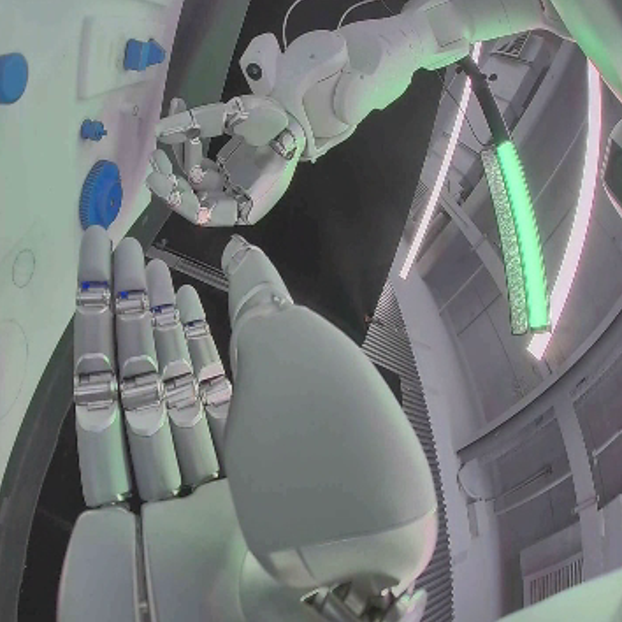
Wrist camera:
Input: distance camera the surface at (x=71, y=202)
[A] 13 cm [B] 7 cm [C] 23 cm
Output: [A] 13 cm
Input: Would you say the surface at (x=473, y=417) lies more than 100 cm from where the camera is?
[A] No [B] Yes
Output: [B] Yes
Input: The surface at (x=375, y=195): more than 80 cm from the lens or not?
[A] No [B] Yes
Output: [B] Yes
Input: What's the distance from my viewpoint to the surface at (x=420, y=426)?
[A] 34 cm [B] 289 cm [C] 142 cm [D] 69 cm
Output: [C] 142 cm
